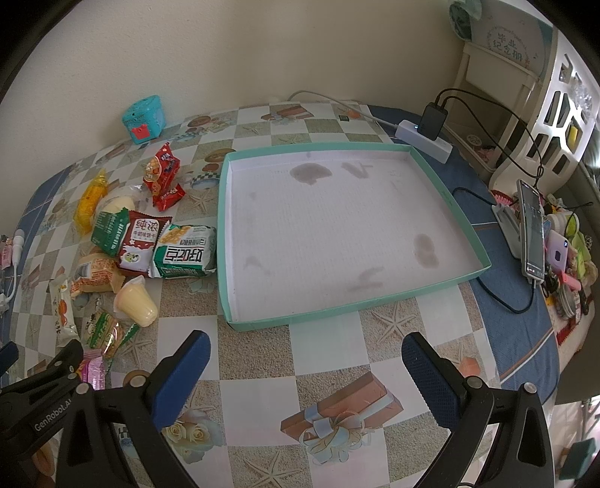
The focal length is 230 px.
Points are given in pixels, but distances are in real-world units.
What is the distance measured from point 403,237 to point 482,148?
1.832 feet

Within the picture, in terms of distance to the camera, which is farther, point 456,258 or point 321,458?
point 456,258

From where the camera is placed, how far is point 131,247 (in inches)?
7.69

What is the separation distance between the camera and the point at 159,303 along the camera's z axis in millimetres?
205

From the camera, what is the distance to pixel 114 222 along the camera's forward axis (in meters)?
0.181

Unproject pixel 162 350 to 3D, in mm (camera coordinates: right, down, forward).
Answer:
(-136, 82, 182)

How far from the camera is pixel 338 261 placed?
0.771 ft

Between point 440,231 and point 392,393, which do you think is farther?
point 440,231

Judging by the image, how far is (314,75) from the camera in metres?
0.388

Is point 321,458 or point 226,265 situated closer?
point 321,458

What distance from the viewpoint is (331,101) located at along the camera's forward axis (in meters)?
0.422

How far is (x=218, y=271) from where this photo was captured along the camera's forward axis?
0.191 metres

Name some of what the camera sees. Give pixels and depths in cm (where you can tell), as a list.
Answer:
- shallow teal tray (465, 222): 24.4 cm
- power strip (424, 139): 34.7 cm
- phone (531, 233)

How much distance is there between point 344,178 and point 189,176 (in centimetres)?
22.9

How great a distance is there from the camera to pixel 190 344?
0.086 metres

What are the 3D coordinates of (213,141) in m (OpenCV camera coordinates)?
(-0.162, -0.220, 0.347)

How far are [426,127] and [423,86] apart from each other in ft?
0.783

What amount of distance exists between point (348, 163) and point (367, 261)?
171 millimetres
